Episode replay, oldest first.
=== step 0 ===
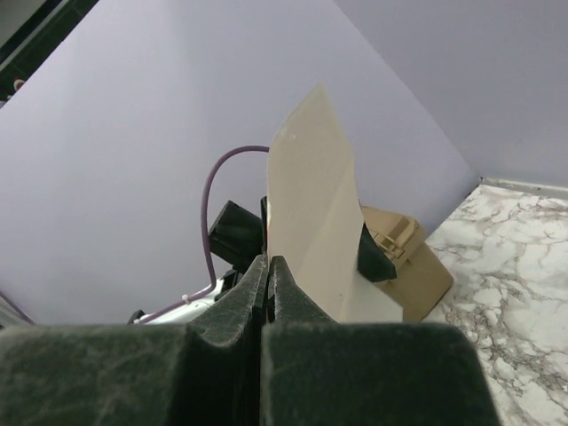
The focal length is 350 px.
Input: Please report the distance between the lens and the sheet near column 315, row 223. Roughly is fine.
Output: 21 cm
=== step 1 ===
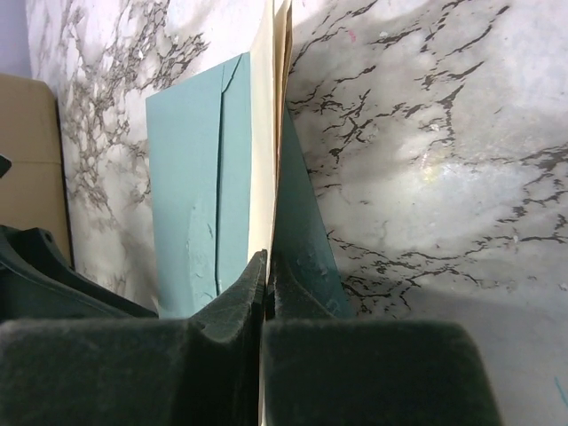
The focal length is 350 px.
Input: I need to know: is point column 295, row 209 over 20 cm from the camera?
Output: nope
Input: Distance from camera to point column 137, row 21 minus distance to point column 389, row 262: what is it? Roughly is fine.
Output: 13 cm
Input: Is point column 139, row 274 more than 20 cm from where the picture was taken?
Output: yep
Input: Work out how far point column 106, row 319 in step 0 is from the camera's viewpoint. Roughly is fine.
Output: 85 cm
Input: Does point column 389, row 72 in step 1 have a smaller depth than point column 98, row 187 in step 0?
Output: yep
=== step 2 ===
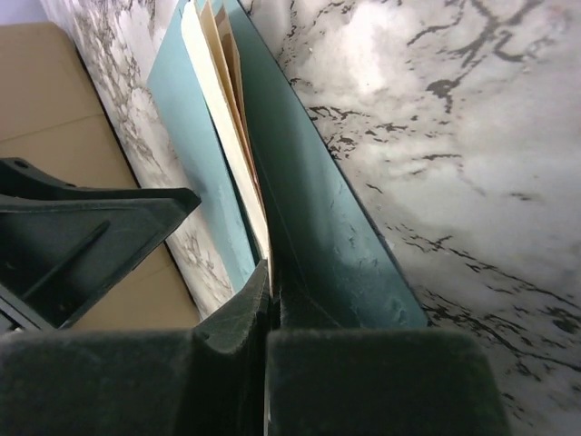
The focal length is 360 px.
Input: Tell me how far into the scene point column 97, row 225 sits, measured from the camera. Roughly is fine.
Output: 17 cm
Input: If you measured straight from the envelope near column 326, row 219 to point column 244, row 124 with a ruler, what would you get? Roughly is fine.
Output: 4 cm
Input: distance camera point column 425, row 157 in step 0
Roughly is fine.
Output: 92 cm
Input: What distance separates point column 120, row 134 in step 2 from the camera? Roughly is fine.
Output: 40 cm
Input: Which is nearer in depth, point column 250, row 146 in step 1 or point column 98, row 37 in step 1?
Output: point column 250, row 146 in step 1
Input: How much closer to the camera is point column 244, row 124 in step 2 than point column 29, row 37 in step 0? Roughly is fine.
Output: 268 cm
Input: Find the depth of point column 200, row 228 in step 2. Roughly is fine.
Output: 26 cm
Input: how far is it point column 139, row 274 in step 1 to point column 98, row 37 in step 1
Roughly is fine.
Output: 22 cm
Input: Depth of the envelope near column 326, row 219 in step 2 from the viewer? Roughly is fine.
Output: 11 cm
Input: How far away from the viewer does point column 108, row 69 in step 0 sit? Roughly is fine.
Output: 74 cm
